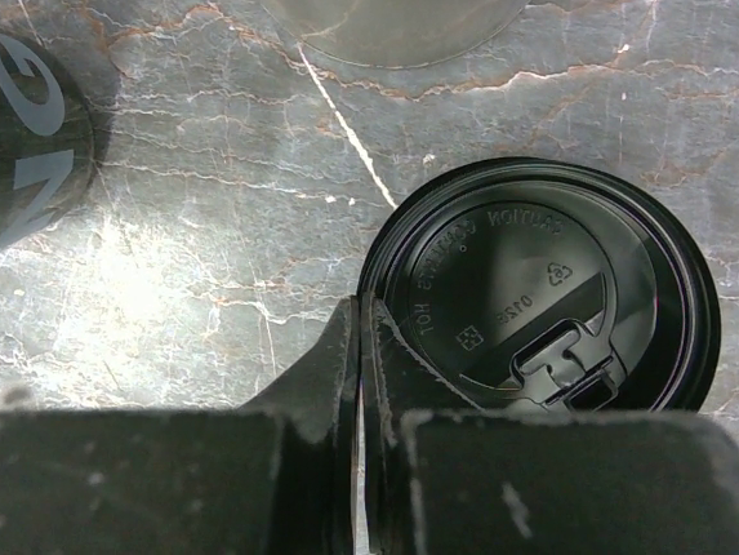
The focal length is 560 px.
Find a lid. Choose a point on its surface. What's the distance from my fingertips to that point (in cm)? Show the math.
Where the fingertips would meet: at (361, 310), depth ≈ 15.0 cm
Lid: at (535, 271), depth ≈ 16.2 cm
Ahead = object depth − fingertip depth = 16.2 − 15.0 = 1.2 cm
Right of the fingertips ≈ 5.0 cm
Down from the fingertips ≈ -1.0 cm
Straight-line distance = √(ahead² + right² + down²) = √(1.2² + 5.0² + (-1.0)²) = 5.2 cm
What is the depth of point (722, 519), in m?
0.03
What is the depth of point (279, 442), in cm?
3.5
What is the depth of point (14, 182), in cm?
12.9
